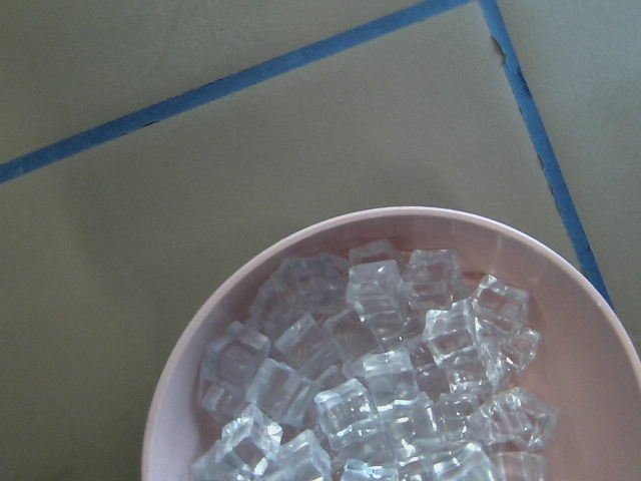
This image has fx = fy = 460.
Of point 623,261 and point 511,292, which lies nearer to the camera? point 511,292
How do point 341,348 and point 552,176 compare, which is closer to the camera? point 341,348
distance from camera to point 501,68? 11.0 inches
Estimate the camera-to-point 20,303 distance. 10.5 inches
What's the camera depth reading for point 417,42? 10.9 inches
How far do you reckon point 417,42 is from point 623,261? 7.2 inches
